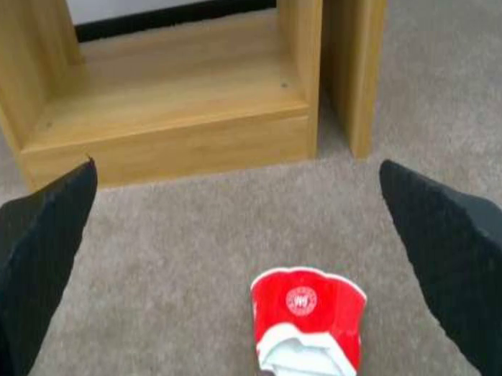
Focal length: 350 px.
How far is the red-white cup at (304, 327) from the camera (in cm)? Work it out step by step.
Real size ≈ 12.4 cm
Opposite edges: (254, 324), (359, 332)
Size in pixels = √((359 − 254)² + (332 − 324)²) = 105 px
Distance = focal length × real size / size in pixels = 350 × 12.4 / 105 = 41.3 cm
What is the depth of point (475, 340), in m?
0.084
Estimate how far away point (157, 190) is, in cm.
68.2
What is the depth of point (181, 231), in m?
0.609
